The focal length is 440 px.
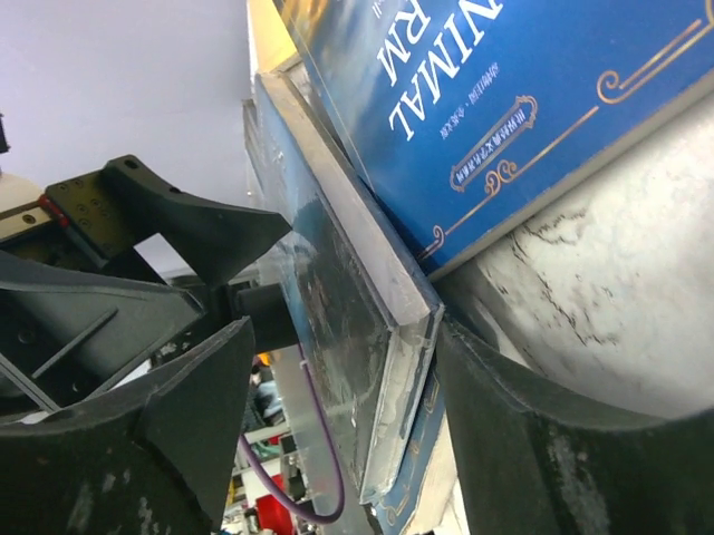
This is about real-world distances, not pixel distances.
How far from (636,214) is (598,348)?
0.037 m

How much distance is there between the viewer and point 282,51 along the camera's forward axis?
0.279m

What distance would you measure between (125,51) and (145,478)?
1.680ft

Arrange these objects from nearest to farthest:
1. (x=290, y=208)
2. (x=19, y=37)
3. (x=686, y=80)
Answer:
(x=686, y=80)
(x=290, y=208)
(x=19, y=37)

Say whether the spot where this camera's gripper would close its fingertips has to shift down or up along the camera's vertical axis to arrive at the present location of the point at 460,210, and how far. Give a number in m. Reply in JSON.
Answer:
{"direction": "up", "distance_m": 0.038}

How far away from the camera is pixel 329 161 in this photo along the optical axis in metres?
0.196

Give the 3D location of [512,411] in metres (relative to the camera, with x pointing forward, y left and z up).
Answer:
(0.073, -0.026, -0.024)

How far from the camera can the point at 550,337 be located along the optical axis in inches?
5.05

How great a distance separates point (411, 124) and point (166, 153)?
51.4 centimetres

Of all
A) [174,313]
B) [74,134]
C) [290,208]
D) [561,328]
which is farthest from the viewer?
[74,134]

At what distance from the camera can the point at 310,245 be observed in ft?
0.715

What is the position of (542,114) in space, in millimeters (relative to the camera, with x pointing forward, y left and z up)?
(100, -42, 36)

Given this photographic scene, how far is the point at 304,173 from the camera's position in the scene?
0.203 meters

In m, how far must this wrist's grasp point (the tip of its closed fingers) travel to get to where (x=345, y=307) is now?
0.031

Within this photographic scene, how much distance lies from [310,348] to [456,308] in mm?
125

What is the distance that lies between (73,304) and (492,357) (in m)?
0.168

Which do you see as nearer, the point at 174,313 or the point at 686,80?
the point at 686,80

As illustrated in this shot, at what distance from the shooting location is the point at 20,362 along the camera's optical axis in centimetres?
17.9

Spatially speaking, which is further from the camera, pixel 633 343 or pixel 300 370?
pixel 300 370

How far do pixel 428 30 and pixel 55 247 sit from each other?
0.227 meters

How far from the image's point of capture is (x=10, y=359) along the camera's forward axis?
0.177 metres

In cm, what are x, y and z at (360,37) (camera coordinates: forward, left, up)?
(15.9, 0.0, 8.5)

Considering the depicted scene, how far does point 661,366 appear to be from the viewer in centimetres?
9.7

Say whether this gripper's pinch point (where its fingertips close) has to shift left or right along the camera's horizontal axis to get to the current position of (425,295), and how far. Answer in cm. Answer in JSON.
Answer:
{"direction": "right", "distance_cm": 2.6}

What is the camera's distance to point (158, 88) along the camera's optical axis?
1.639 feet

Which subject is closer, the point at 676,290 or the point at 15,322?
the point at 676,290

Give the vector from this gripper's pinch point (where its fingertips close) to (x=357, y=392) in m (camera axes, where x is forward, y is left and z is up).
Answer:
(0.040, -0.005, -0.033)
